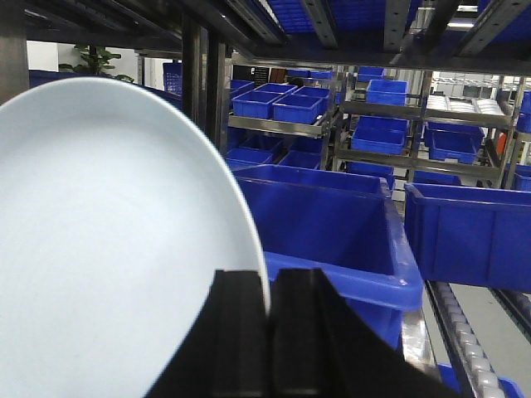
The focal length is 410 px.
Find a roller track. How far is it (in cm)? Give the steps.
Position in the image: (473, 340)
Opposite edges: (446, 348), (474, 336)
Size in pixels = √((474 - 446)² + (348 - 336)²) = 30 px
True size ≈ 4.5 cm
Depth = focal length · true size / size in pixels = 410 · 4.5 / 30 = 61.5 cm
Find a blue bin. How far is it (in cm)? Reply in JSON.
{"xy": [323, 225], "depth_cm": 72.1}
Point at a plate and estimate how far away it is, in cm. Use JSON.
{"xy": [109, 249], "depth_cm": 17.5}
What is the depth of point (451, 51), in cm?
93.0
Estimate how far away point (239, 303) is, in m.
0.10
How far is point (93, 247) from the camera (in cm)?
17.7
